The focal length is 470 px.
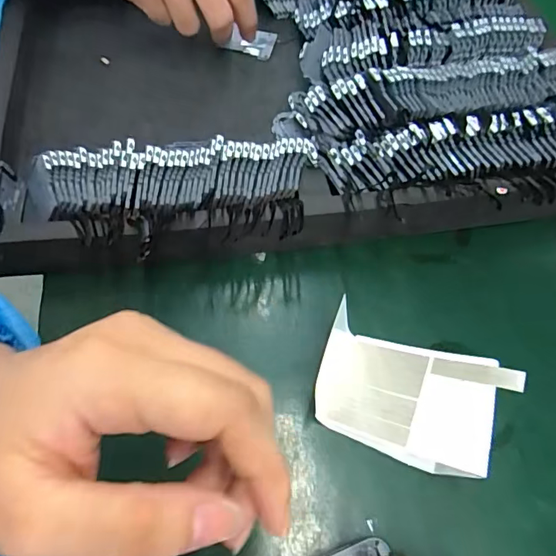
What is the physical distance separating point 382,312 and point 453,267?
5.9 centimetres

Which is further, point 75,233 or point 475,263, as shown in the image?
point 475,263

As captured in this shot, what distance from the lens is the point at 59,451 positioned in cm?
14.0

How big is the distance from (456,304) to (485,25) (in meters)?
0.221

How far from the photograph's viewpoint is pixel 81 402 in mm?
136

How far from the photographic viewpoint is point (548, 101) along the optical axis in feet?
1.068

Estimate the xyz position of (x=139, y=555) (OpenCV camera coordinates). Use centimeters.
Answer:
(-3.9, 7.6, 13.1)

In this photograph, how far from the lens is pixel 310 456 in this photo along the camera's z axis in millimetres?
264

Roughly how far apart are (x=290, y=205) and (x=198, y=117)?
0.132 m

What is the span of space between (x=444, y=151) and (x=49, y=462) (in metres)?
0.279

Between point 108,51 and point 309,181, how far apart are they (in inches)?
8.76

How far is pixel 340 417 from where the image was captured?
266 mm

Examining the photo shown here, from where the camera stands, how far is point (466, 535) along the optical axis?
0.821 feet

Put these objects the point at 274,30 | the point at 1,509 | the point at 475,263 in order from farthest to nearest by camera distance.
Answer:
the point at 274,30 → the point at 475,263 → the point at 1,509

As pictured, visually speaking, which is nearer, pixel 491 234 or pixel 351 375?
pixel 351 375

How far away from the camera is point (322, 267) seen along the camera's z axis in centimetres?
32.0

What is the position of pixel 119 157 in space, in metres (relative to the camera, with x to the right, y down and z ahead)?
(-0.102, -0.078, 0.295)

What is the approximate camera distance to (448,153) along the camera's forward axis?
0.309m

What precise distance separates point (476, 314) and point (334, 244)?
0.327ft

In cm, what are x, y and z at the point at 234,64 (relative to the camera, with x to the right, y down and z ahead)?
(-3.7, -18.2, 39.2)

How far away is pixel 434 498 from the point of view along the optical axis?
0.256 metres

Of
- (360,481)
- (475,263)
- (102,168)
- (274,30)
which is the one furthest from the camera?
(274,30)

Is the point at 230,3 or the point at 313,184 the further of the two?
the point at 230,3
